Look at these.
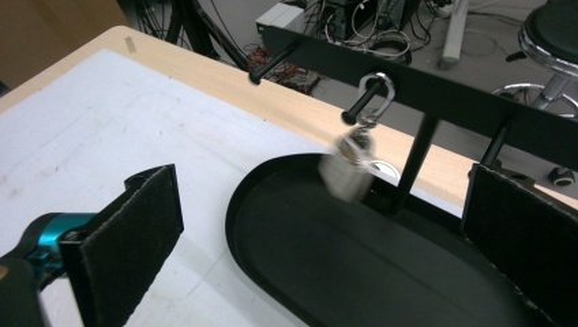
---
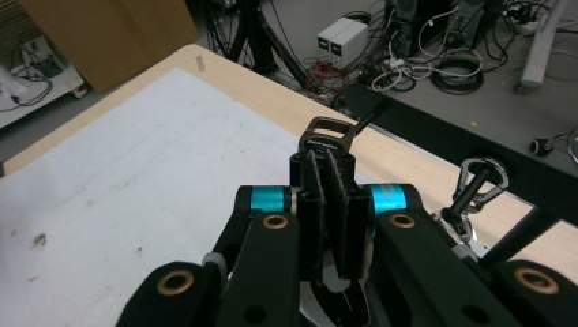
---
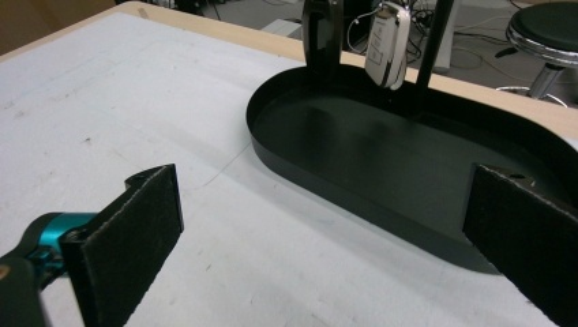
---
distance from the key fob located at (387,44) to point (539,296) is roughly 21.3 cm
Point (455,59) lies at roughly 152.3 cm from the camera.
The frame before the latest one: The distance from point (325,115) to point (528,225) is 32.8 cm.
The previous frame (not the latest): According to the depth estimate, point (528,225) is 16.4 cm from the camera.
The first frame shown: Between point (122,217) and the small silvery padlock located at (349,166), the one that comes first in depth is point (122,217).
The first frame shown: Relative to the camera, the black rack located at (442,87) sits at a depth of 15.1 cm.
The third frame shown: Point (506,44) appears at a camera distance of 158.4 cm.
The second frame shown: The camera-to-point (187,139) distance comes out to 45.7 cm.
